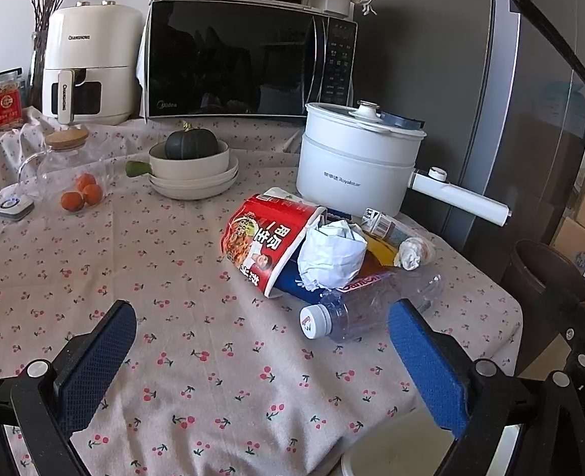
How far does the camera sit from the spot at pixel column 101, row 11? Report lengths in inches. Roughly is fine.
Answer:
Looks like 17 inches.
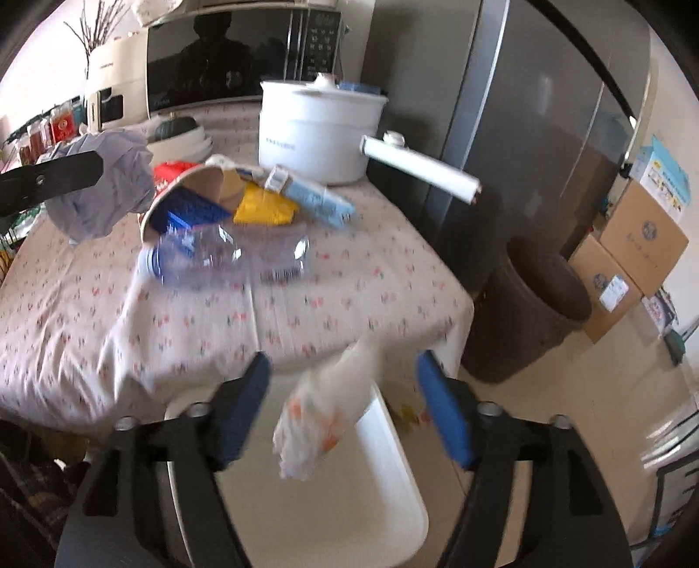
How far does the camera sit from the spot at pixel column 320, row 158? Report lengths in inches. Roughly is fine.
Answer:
Looks like 16 inches.
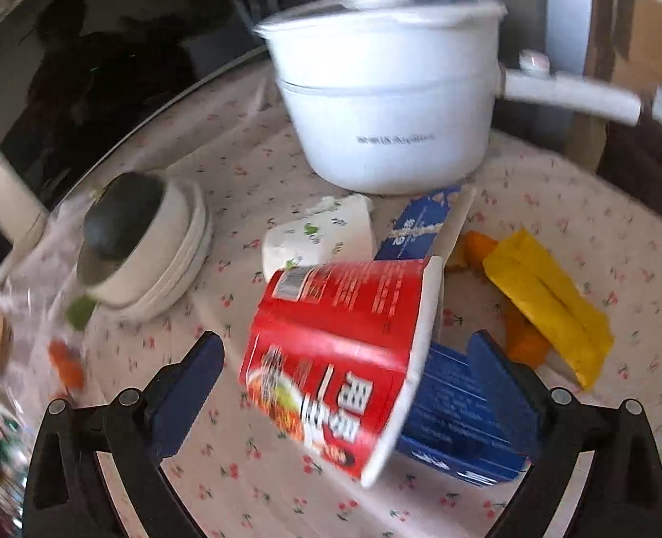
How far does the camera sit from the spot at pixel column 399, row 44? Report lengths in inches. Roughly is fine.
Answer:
Looks like 6 inches.
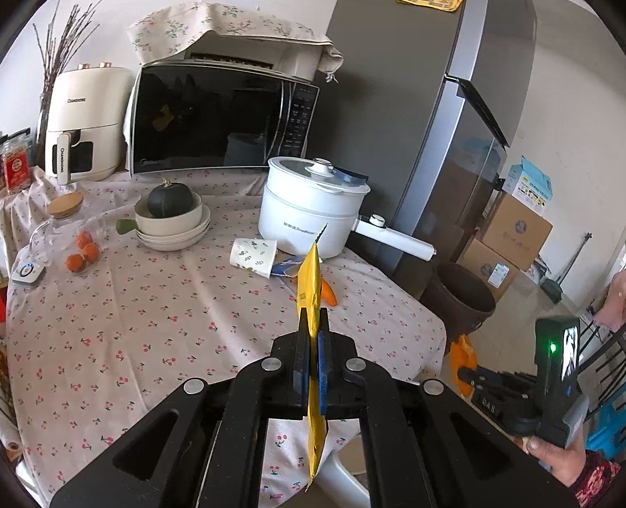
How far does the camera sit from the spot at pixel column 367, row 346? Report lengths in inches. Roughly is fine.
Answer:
Looks like 15 inches.
